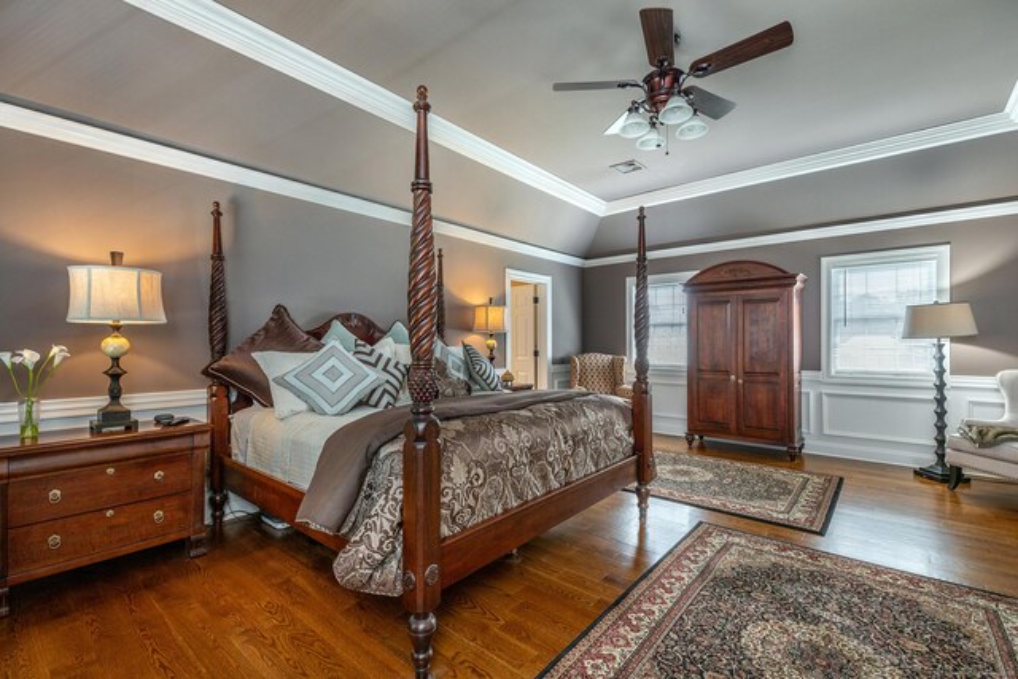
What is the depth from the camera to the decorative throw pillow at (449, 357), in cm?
377.0
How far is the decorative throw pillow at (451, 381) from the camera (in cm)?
352.5
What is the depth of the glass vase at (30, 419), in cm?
224.6
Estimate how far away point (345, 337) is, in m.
3.539
